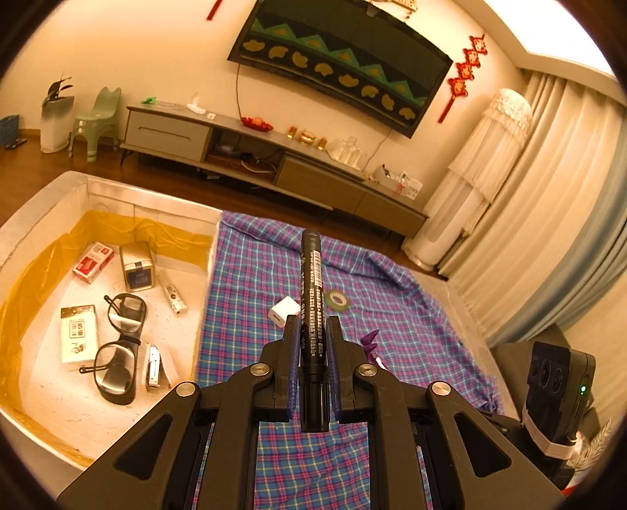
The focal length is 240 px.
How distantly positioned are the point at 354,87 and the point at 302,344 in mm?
1736

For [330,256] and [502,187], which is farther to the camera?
[502,187]

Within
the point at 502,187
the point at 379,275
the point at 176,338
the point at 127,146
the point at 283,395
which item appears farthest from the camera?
the point at 502,187

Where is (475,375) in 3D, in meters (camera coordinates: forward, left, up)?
(0.412, -0.380, -0.265)

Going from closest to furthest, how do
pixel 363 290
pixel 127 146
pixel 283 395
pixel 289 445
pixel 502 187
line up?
pixel 283 395 < pixel 289 445 < pixel 363 290 < pixel 127 146 < pixel 502 187

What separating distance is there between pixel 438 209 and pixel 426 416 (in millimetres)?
2009

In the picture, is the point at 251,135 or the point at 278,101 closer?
the point at 251,135

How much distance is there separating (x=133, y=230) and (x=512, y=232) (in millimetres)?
2084

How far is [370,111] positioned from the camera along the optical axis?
56.81 inches

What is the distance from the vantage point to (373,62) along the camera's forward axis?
119.2cm

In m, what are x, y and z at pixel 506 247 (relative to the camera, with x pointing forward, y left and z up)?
(1.383, -1.483, 0.097)

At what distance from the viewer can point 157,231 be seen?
297mm

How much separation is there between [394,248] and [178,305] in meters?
1.930

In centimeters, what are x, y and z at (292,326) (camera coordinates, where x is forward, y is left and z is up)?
(10.9, 0.8, -3.1)

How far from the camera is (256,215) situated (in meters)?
1.494

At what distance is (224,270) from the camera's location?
386 mm

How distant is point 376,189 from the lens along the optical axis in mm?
1573

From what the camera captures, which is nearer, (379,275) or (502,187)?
(379,275)

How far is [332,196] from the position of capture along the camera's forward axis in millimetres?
1555

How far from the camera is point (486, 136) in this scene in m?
1.320

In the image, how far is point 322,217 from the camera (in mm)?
1802

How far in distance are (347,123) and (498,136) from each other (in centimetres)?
122.0

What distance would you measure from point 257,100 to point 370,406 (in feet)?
6.015
